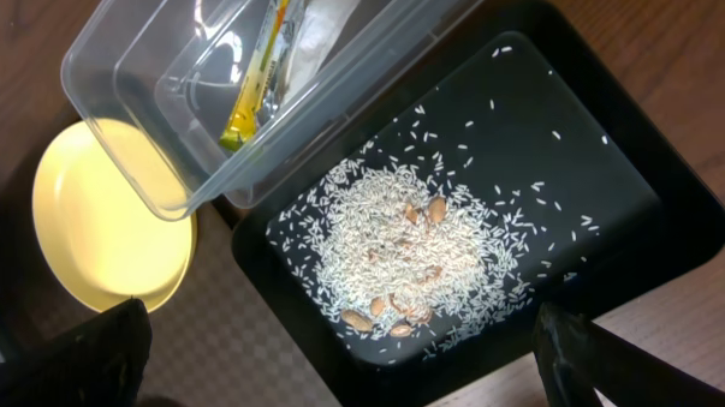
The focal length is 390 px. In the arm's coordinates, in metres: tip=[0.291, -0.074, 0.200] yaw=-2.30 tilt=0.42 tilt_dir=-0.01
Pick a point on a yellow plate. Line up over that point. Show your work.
Yellow plate: pixel (117, 252)
Where the gripper would land: (416, 209)
Error right in the picture ~ -0.287 m
Error up in the picture ~ -0.059 m
Picture right, in the arm's axes = (cos(yaw), sin(yaw)) = (cos(-2.30), sin(-2.30)) = (-0.666, -0.746)
Picture up, in the arm's axes = (-sin(yaw), cos(yaw)) = (0.746, -0.666)
Move = error right * picture right + error up * picture up = -0.287 * (-0.666, -0.746) + (-0.059) * (0.746, -0.666) = (0.147, 0.253) m
Goal = tip + move = (0.291, -0.074) + (0.147, 0.253) = (0.438, 0.179) m
Distance to move = sqrt(0.147**2 + 0.253**2) = 0.293 m
Already lined up (within 0.02 m)? 0.293 >= 0.02, so no
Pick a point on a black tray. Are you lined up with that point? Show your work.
Black tray: pixel (630, 184)
Where the gripper would land: (416, 209)
Error right in the picture ~ 0.137 m
Error up in the picture ~ 0.024 m
Picture right, in the arm's axes = (cos(yaw), sin(yaw)) = (cos(-2.30), sin(-2.30)) = (-0.666, -0.746)
Picture up, in the arm's axes = (-sin(yaw), cos(yaw)) = (0.746, -0.666)
Move = error right * picture right + error up * picture up = 0.137 * (-0.666, -0.746) + 0.024 * (0.746, -0.666) = (-0.073, -0.118) m
Goal = tip + move = (0.291, -0.074) + (-0.073, -0.118) = (0.218, -0.192) m
Distance to move = sqrt((-0.073)**2 + (-0.118)**2) = 0.139 m
Lined up (within 0.02 m)? 0.139 >= 0.02, so no
